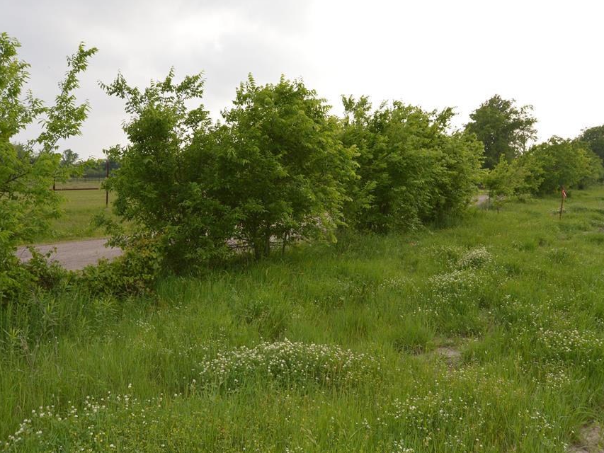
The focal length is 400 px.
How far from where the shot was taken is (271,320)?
5.46m

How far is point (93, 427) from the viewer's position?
2.80 meters

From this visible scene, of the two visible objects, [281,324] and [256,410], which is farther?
[281,324]

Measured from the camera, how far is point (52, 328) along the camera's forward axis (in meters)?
4.62

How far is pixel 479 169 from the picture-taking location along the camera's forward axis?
1849cm

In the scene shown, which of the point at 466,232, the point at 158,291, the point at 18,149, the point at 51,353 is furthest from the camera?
the point at 466,232

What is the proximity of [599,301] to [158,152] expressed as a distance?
7806mm

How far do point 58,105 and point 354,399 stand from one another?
202 inches

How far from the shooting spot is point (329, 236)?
33.9ft

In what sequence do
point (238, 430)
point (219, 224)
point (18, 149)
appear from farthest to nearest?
1. point (219, 224)
2. point (18, 149)
3. point (238, 430)

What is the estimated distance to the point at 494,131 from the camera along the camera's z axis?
162ft

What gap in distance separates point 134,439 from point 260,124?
21.0 feet

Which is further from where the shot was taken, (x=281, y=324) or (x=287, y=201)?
(x=287, y=201)

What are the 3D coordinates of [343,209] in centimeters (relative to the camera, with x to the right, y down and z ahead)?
(116, -47, 1140)

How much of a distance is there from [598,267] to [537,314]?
14.0 feet

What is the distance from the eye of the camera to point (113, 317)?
5.17 m

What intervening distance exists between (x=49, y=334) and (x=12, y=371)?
1.06m

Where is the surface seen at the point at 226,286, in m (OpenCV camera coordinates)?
(-1.25, 0.99, 6.65)

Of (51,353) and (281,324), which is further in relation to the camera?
(281,324)

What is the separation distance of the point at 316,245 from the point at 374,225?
11.6 ft

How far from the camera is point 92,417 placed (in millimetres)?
2914

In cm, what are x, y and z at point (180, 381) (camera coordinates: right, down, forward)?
(-115, 147, 379)

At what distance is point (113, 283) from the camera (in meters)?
5.99
